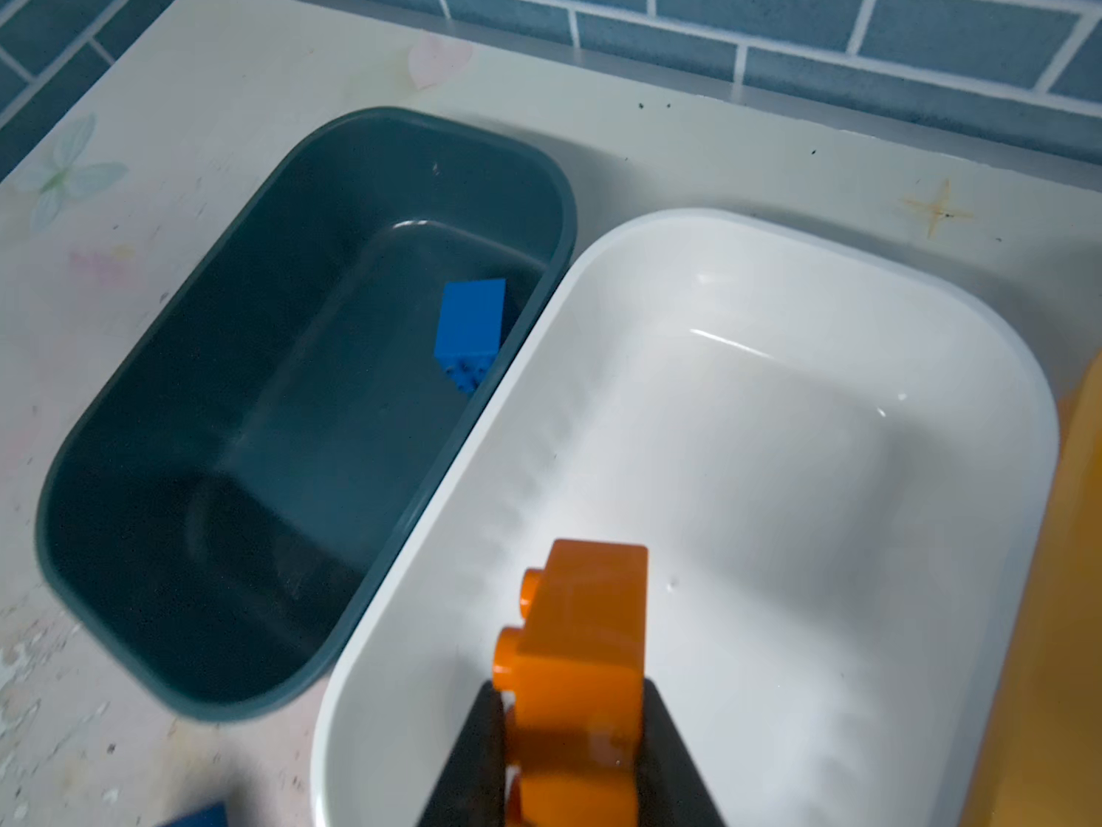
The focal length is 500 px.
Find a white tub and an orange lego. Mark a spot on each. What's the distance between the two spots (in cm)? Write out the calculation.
White tub: at (764, 404), depth ~ 22.4 cm
Orange lego: at (572, 660), depth ~ 6.6 cm
Gap in the image plane ~ 9.6 cm
Depth gap = 22.4 - 6.6 = 15.8 cm
Straight-line distance = sqrt(gap in the image plane**2 + depth gap**2) = sqrt(9.6**2 + 15.8**2) = 18.5 cm
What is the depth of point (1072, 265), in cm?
22.8
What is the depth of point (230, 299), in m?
0.238
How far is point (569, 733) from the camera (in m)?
0.068
